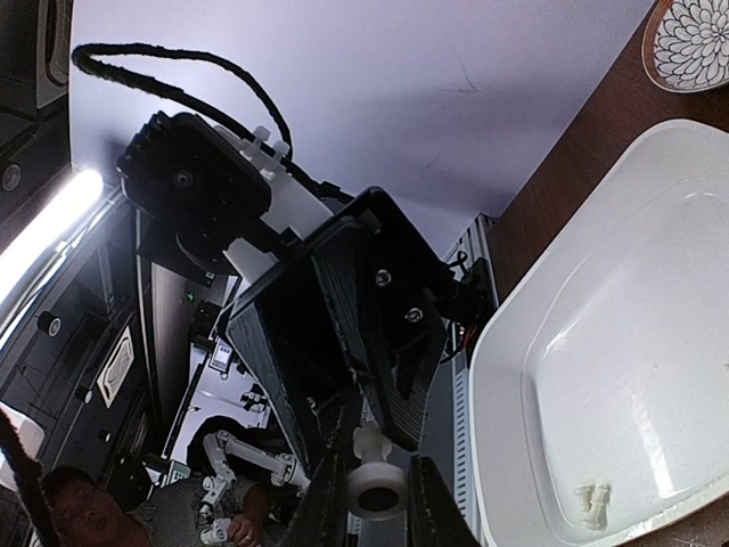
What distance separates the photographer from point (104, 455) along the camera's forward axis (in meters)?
3.250

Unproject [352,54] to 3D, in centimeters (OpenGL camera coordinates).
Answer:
(-2.8, 34.2, -54.8)

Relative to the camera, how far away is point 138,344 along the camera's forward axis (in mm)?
3407

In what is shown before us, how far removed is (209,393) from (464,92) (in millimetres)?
3623

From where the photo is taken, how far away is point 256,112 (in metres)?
0.638

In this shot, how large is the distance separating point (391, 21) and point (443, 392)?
597 millimetres

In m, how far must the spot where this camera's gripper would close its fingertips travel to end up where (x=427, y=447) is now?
0.554

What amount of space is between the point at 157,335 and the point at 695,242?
3.955 metres

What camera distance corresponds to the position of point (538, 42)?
1.604ft

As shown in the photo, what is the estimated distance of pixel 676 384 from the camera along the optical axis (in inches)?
9.39

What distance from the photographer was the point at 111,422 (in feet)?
10.973

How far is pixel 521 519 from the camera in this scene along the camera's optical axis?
0.289 meters

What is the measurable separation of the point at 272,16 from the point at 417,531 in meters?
0.655

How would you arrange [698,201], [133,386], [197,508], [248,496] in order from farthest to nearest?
[133,386], [248,496], [197,508], [698,201]

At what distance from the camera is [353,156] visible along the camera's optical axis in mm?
685

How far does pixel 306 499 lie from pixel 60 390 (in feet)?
12.941

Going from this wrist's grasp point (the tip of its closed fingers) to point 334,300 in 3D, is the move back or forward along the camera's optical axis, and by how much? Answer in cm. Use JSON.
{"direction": "forward", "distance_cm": 3.4}

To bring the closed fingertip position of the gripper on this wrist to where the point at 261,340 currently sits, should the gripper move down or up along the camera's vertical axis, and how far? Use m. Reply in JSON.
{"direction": "up", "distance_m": 0.029}

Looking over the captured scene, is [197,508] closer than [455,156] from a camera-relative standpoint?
No

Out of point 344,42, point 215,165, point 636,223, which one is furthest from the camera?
point 344,42

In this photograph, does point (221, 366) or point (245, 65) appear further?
point (221, 366)

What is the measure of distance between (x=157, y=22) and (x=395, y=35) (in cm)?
41.9

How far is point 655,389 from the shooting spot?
0.842 feet

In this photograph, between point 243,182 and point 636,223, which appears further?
point 636,223

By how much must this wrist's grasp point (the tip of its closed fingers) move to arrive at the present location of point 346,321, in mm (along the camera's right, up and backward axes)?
(-9, 39, -27)

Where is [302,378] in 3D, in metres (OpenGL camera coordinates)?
(-0.028, -0.044, -0.152)

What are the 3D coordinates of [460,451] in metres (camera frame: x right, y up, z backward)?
(0.127, -0.255, -0.495)
